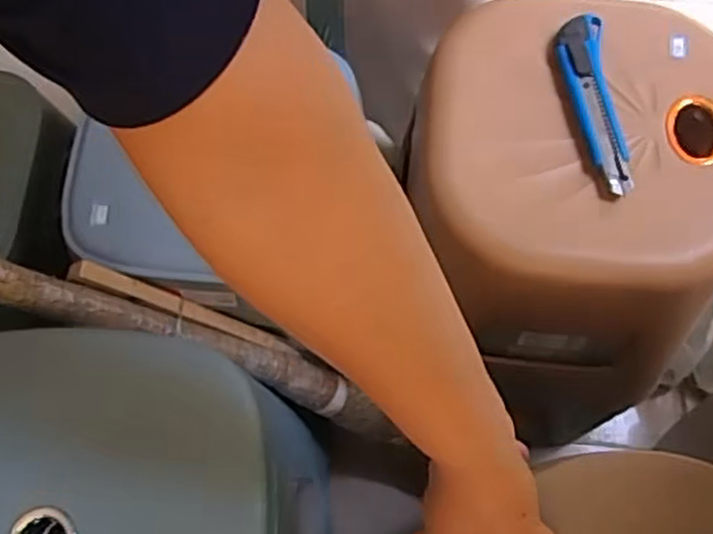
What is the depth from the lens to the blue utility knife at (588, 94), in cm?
61.0
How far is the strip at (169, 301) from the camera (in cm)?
71.8
